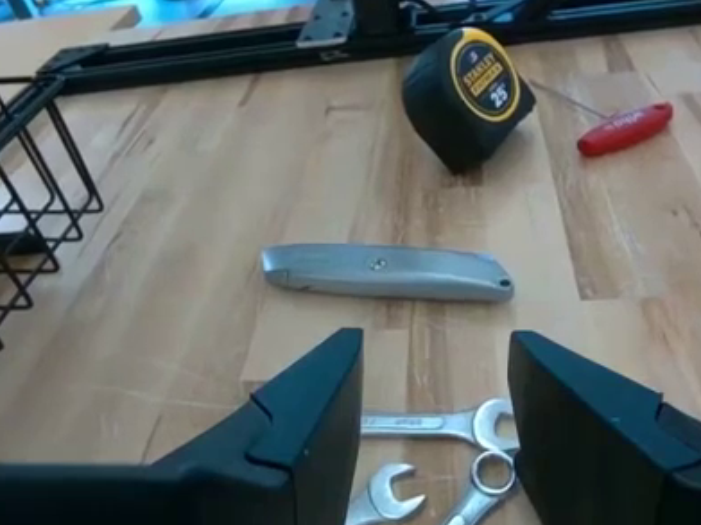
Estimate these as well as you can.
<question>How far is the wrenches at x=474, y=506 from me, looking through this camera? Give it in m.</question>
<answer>I'd estimate 0.231 meters.</answer>
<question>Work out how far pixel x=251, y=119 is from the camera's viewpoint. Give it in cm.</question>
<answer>It's about 51.8 centimeters away.</answer>
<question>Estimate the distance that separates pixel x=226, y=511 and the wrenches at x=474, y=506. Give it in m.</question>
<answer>It's about 0.213 meters.</answer>
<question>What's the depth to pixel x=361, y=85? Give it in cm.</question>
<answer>Estimated at 53.3 centimeters.</answer>
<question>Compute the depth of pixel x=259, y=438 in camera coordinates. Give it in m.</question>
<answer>Pixel x=259, y=438 sits about 0.066 meters away.</answer>
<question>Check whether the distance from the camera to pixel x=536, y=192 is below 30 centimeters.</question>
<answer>no</answer>
